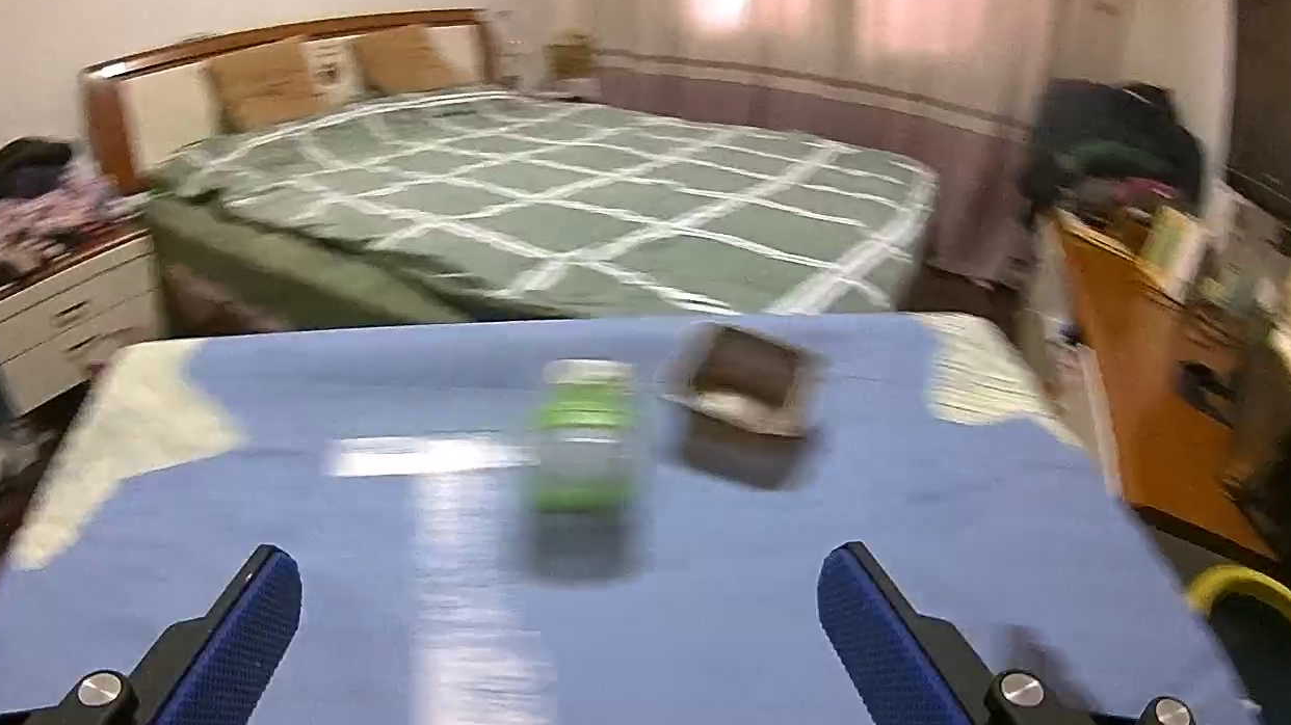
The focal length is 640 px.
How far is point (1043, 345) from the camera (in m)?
1.306
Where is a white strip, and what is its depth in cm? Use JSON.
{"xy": [423, 459], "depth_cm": 31.5}
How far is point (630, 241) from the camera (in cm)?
108.5
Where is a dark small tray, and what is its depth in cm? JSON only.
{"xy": [745, 394], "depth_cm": 33.8}
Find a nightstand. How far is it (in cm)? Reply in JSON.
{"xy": [70, 319], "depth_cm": 143.4}
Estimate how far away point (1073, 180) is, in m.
1.563
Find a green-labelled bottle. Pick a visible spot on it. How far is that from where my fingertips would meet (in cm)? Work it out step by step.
Where the fingertips would meet: pixel (549, 546), depth ≈ 13.1 cm
Green-labelled bottle: pixel (581, 449), depth ≈ 25.8 cm
Forward = object depth - fingertip depth = 25.8 - 13.1 = 12.7 cm
Right of the fingertips ≈ 1.3 cm
Down from the fingertips ≈ -0.6 cm
Straight-line distance = sqrt(forward^2 + right^2 + down^2) = sqrt(12.7^2 + 1.3^2 + (-0.6)^2) = 12.8 cm
